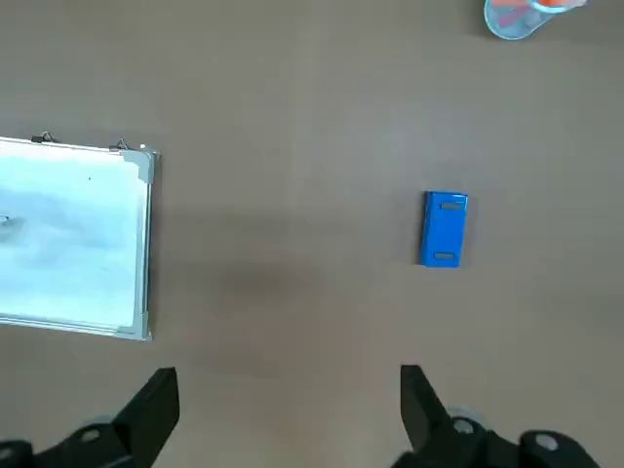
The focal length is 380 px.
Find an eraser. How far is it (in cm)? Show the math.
Pixel: (444, 229)
Edges: (441, 267), (445, 191)
Span in the image = √((445 - 441)² + (267 - 191)²) = 76 px
Physical span ≈ 10.9 cm
Distance from the camera = focal length · physical span / span in the image = 380 · 10.9 / 76 = 54.5 cm
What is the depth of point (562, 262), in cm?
56.8
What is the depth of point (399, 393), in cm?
60.5
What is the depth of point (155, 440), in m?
0.121
